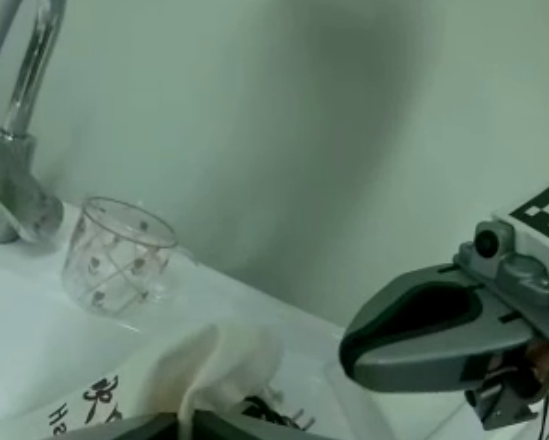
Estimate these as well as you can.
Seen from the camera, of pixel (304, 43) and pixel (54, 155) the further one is pixel (304, 43).
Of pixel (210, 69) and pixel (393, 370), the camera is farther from pixel (210, 69).
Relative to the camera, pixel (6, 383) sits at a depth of 14.5 cm.
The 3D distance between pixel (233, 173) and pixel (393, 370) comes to 36.8 cm.
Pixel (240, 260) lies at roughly 47.7 cm from the camera.
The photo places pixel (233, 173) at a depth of 44.3 cm.
